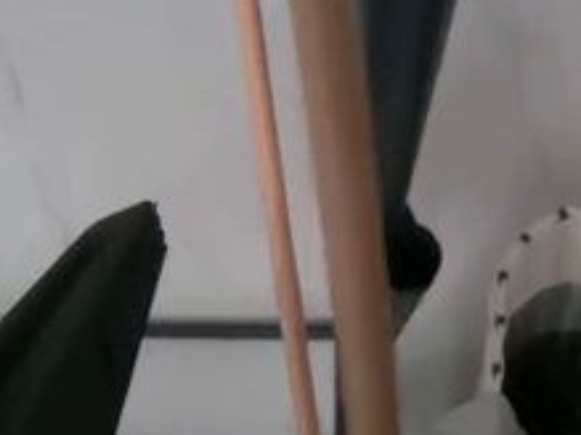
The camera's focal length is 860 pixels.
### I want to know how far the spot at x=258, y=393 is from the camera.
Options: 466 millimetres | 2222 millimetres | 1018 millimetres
1018 millimetres

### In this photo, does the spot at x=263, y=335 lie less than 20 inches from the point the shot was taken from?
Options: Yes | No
No

